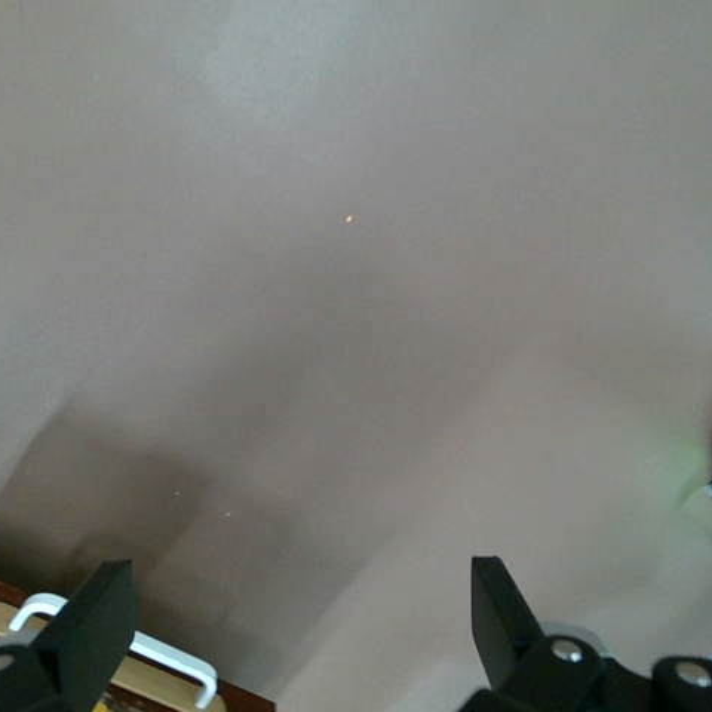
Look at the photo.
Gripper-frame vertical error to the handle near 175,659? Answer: down by 20.7 centimeters
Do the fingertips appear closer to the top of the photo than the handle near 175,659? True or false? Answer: true
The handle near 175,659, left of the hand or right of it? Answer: left
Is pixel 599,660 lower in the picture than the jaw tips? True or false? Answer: true
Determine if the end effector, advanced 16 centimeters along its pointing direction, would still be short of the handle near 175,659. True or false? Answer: true
